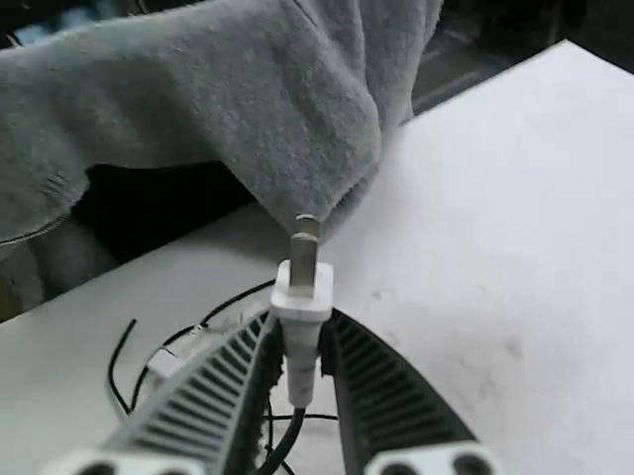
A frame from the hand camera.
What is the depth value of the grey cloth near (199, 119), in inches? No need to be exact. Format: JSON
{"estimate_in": 15}

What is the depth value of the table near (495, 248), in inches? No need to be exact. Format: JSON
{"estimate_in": 18}

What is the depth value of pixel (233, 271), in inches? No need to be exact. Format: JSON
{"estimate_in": 21}

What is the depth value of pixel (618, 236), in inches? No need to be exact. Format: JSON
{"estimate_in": 17}

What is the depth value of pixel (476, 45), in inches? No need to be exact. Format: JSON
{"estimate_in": 77}

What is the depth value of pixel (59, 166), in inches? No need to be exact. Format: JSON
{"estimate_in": 16}

